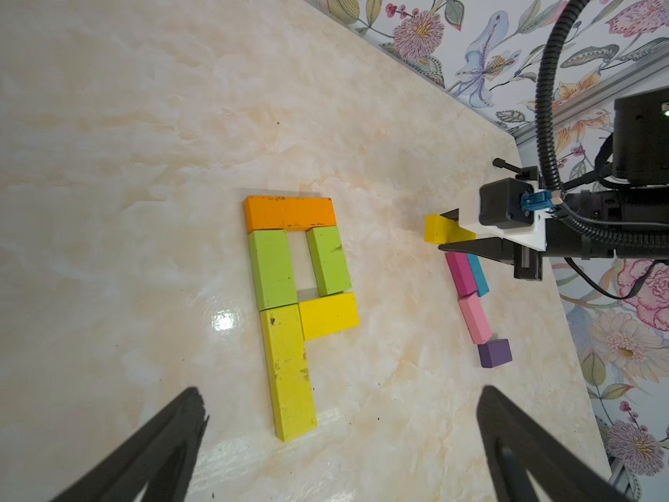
Lateral shift needed to align the end effector with the long yellow stem at <290, 373>?
=> left 1.5in
which way to nudge the arm for the yellow block at <439, 229>, left or right
=> right
How far do the fingertips need to slide left or right to match up with the orange block at <290, 213>?
=> left 1.8in
How much further along its pointing direction must the tool tip go to reach the level of the long yellow stem at <290, 373>?
=> 3.4in
